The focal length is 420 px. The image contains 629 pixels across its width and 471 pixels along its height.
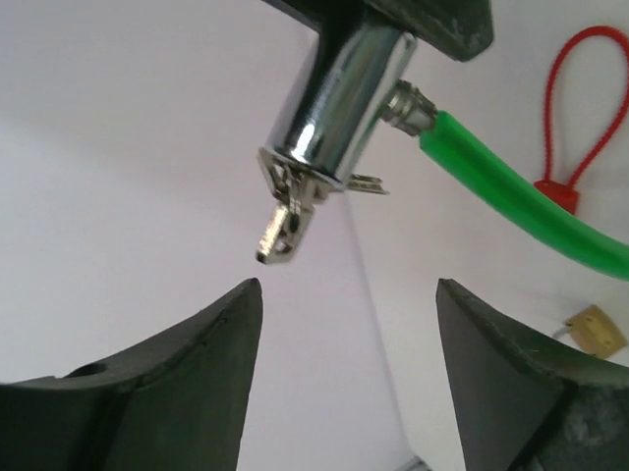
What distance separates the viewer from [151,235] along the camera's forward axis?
0.62m

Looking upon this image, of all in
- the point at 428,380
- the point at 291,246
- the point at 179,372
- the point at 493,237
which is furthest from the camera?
the point at 428,380

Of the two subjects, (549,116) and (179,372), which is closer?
(179,372)

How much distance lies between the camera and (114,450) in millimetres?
63

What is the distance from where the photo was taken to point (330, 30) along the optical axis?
0.315 feet

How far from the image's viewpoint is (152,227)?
61.4cm

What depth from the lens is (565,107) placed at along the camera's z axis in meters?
0.28

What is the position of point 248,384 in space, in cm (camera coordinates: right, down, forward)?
(-2.0, 4.5, 13.0)

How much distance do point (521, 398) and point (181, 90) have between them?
0.62 m

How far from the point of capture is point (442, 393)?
603 mm

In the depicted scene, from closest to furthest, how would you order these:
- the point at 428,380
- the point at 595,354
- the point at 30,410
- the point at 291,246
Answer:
the point at 30,410
the point at 291,246
the point at 595,354
the point at 428,380

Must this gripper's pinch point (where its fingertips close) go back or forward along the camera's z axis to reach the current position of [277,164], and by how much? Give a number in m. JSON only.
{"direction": "back", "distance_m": 0.047}

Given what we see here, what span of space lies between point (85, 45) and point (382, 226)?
453 millimetres

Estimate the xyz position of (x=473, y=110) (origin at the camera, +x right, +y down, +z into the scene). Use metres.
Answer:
(0.142, -0.112, 0.366)

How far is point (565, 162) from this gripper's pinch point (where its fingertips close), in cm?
23.8

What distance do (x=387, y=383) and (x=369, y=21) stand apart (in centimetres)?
76.9

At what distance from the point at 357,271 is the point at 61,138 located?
0.47 metres

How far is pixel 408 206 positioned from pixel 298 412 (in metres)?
0.42

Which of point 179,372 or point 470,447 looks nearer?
point 179,372

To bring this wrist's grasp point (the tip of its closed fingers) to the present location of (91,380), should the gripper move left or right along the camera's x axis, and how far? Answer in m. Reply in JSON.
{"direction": "left", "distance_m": 0.045}

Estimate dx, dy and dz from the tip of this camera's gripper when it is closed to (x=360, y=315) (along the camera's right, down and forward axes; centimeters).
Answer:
(6.9, 12.3, 59.2)

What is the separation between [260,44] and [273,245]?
600 millimetres

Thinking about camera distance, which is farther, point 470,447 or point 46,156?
point 46,156

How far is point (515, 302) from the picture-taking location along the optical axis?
0.40m

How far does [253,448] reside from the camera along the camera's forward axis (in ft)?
2.30

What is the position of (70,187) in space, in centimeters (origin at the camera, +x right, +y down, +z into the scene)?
(-31.5, -6.2, 57.7)

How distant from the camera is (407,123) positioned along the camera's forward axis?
10.4 cm
